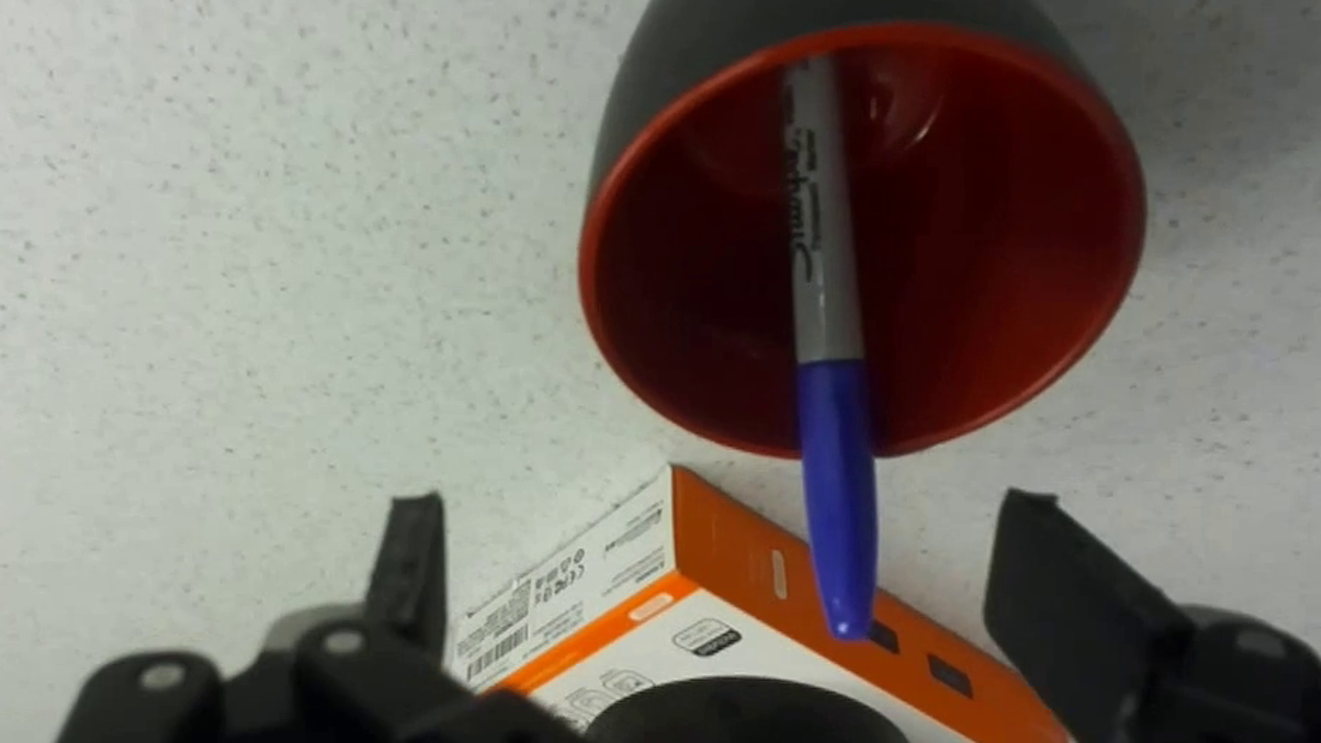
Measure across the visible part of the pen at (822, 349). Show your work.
Real span ~ 1.2 cm
Edge pixels: (795, 352), (863, 346)
Apparent span = sqrt((863 - 795)**2 + (352 - 346)**2) = 68 px
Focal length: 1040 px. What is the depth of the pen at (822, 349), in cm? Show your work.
Distance from the camera = focal length * real span / apparent span = 1040 * 1.2 / 68 = 18.4 cm
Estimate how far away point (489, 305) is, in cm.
30.0
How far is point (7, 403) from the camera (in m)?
0.36
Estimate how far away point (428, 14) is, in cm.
24.0
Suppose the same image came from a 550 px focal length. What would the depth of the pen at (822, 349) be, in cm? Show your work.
Distance from the camera = focal length * real span / apparent span = 550 * 1.2 / 68 = 9.7 cm
